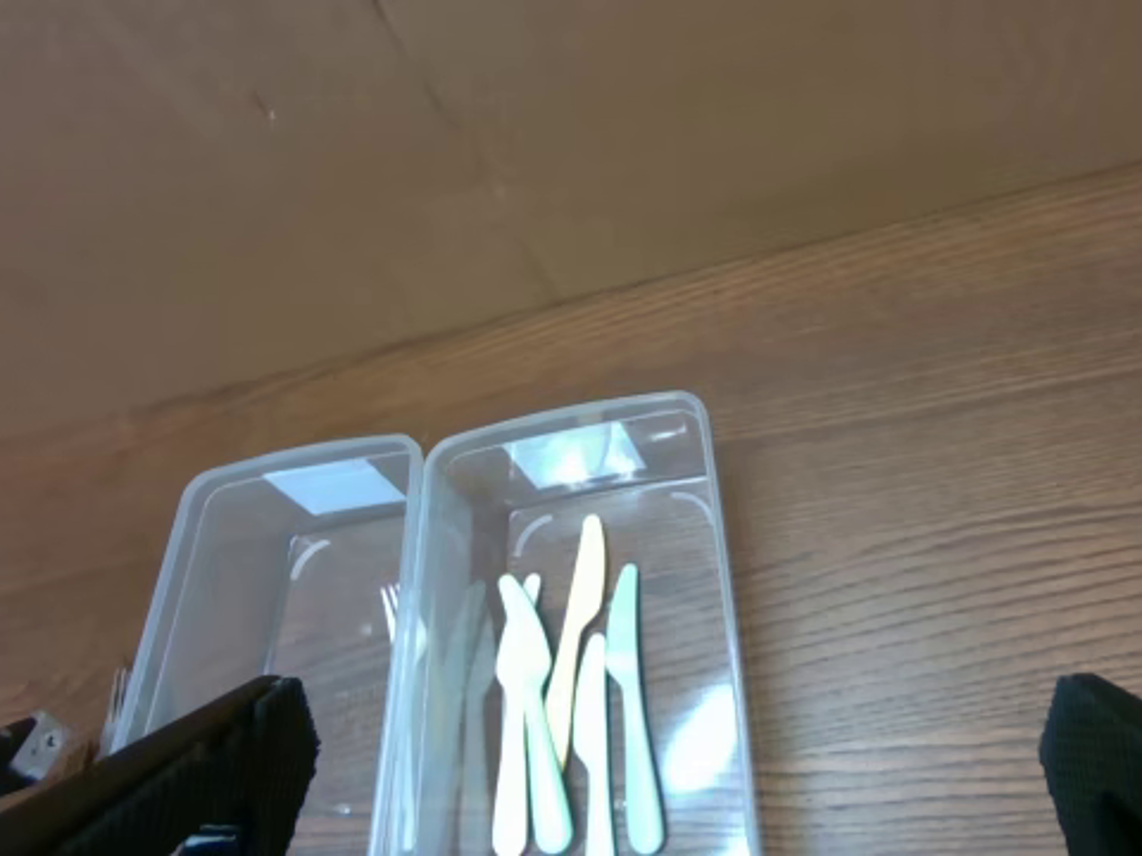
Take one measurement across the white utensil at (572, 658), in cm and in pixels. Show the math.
Physical span ≈ 14.7 cm
Edge pixels: (554, 745), (601, 522)
Span in pixels = √((601 - 554)² + (745 - 522)²) = 228 px
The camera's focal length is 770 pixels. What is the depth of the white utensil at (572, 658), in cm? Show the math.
Depth = focal length · physical span / span in pixels = 770 · 14.7 / 228 = 49.6 cm
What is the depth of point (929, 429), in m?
0.520
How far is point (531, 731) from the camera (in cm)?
48.1
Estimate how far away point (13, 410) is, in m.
0.732
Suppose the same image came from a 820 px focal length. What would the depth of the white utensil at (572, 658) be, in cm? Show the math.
Depth = focal length · physical span / span in pixels = 820 · 14.7 / 228 = 52.9 cm
